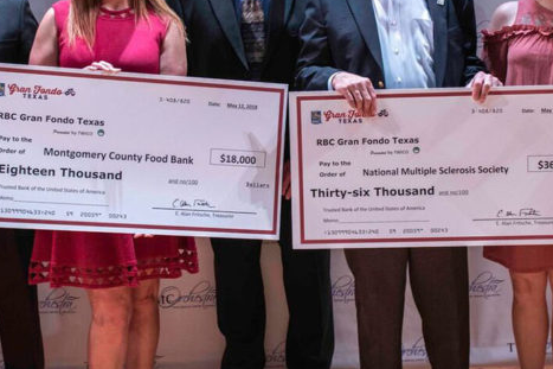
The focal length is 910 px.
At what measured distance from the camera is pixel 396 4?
116 inches

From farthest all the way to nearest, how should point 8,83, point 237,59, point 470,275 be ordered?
point 470,275, point 237,59, point 8,83

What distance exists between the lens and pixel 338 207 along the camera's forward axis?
289cm

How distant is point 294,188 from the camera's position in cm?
290

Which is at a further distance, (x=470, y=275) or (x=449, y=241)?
(x=470, y=275)

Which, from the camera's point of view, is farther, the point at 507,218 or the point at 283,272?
the point at 283,272

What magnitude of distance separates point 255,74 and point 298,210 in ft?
1.97

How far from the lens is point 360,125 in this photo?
9.34 ft

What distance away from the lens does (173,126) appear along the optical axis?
9.10ft

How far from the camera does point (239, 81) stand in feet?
9.15

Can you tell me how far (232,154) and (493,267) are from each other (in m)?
1.75

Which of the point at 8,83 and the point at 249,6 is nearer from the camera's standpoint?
the point at 8,83

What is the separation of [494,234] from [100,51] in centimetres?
137

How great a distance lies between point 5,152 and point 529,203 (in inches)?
64.4

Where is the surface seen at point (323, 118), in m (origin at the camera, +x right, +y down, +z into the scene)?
(0.15, -0.21, 2.83)

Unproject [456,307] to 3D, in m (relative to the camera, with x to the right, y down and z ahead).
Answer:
(0.58, 0.40, 3.06)

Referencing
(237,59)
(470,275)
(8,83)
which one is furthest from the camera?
(470,275)

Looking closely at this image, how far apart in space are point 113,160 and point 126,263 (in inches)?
12.7

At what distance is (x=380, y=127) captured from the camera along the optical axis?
285 cm

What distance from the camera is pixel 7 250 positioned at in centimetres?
308

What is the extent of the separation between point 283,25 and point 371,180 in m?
0.70

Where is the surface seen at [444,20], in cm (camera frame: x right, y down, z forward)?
(54, -53, 295)

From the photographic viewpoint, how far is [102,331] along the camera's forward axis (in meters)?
2.91
